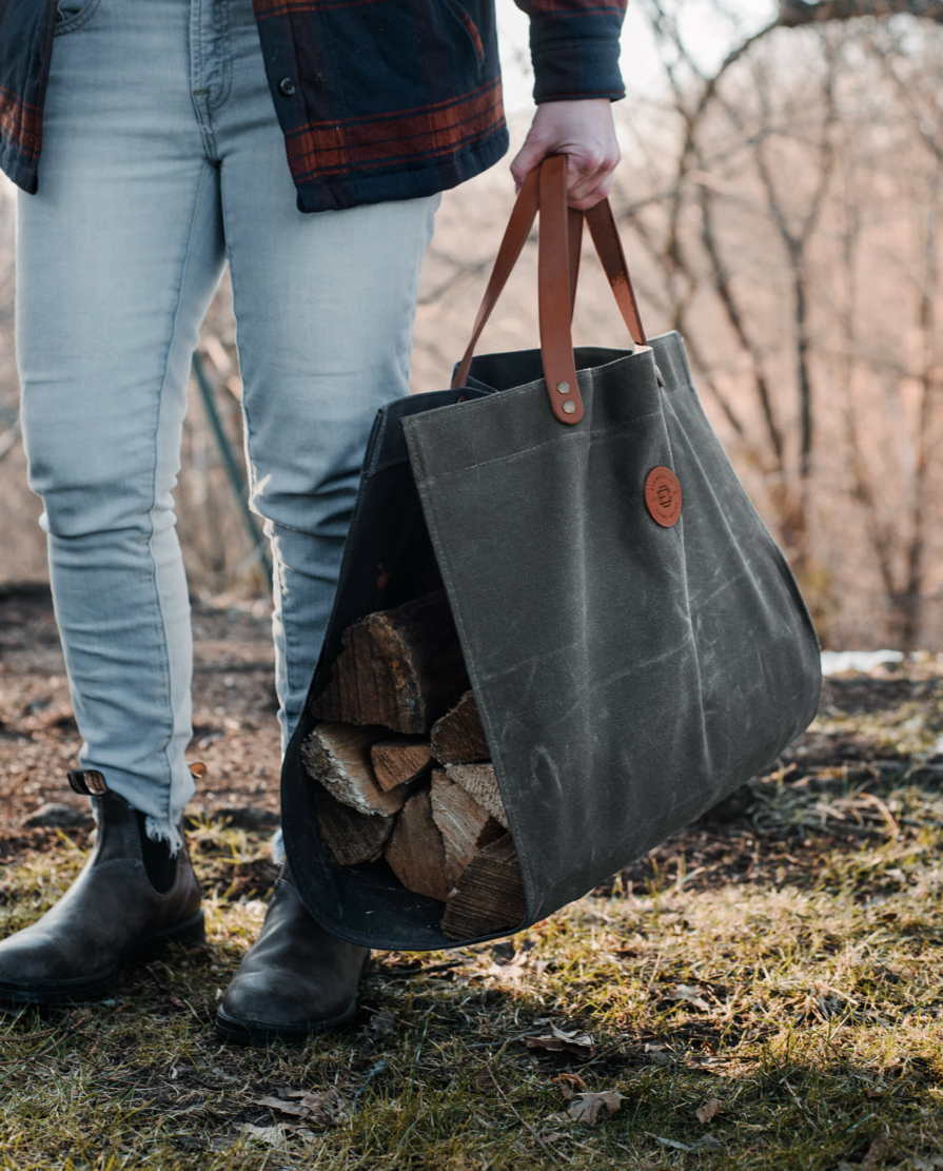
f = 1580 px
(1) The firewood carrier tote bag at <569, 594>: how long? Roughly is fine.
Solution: ~2 feet
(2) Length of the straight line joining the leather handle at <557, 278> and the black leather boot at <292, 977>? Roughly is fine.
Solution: ~2 feet
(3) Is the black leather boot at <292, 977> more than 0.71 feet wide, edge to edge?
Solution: nope
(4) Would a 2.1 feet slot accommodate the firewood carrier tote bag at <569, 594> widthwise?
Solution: yep
